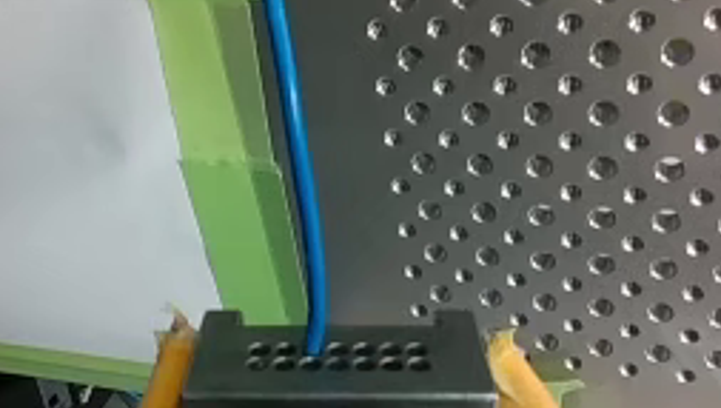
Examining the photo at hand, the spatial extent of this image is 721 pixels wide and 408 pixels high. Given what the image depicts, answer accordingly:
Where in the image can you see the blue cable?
(292, 92)

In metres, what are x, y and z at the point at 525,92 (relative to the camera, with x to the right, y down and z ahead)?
(0.053, -0.036, 0.280)

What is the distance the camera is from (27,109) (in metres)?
0.359

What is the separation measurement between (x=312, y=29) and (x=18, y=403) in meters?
0.722

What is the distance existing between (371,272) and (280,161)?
0.059 metres

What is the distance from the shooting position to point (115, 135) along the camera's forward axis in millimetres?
345

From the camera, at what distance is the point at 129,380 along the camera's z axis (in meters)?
0.450

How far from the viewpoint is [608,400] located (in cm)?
34.7

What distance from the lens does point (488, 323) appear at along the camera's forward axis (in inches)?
13.48

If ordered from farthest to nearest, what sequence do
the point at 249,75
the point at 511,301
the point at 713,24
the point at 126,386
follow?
the point at 126,386, the point at 511,301, the point at 249,75, the point at 713,24

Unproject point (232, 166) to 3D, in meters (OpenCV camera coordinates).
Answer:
(-0.050, -0.015, 0.335)

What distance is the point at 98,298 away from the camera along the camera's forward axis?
41.3cm

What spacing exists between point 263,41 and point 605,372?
7.17 inches

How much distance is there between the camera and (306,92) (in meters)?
0.305

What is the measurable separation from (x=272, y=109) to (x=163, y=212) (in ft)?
0.261

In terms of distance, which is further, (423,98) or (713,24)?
(423,98)

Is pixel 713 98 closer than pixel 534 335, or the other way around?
pixel 713 98

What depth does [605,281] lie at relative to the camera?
0.313m
